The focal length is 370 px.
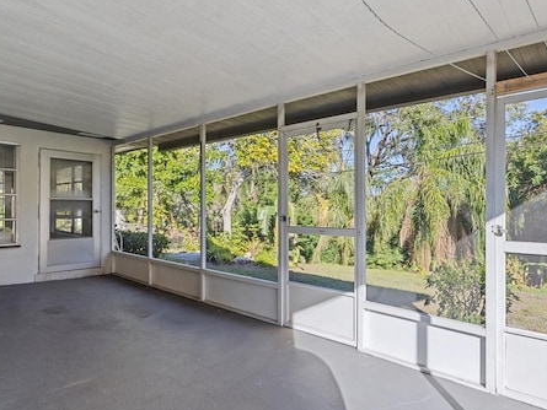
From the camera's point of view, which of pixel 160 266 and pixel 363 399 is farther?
pixel 160 266

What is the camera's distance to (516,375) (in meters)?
2.35

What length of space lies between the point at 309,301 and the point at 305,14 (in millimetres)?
2616

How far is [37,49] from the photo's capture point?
3.07 meters

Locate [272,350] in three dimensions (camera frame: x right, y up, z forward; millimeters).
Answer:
(-1, -1294, 3301)

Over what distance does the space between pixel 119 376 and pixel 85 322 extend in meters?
1.62

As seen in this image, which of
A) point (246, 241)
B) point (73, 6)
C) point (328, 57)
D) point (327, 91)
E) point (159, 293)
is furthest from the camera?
point (159, 293)

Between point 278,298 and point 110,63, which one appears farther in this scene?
point 278,298

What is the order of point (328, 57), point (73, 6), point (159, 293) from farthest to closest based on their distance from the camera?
point (159, 293) > point (328, 57) > point (73, 6)

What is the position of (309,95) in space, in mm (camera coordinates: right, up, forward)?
(368, 1102, 3715)

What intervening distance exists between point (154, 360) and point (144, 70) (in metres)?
2.49

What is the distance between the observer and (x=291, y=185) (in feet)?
13.1

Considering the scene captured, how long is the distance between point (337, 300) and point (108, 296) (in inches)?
138

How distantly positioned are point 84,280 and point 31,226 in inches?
47.5

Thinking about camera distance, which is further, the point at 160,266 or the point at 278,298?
the point at 160,266

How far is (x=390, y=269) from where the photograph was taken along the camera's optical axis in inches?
123

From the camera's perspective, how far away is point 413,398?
2.41m

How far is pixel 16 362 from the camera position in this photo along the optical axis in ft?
10.3

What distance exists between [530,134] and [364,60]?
1.32 meters

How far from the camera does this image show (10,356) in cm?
329

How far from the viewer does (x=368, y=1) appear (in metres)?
2.07

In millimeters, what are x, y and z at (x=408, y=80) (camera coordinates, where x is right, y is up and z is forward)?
(1136, 1042, 3029)

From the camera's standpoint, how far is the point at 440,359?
2.71 meters
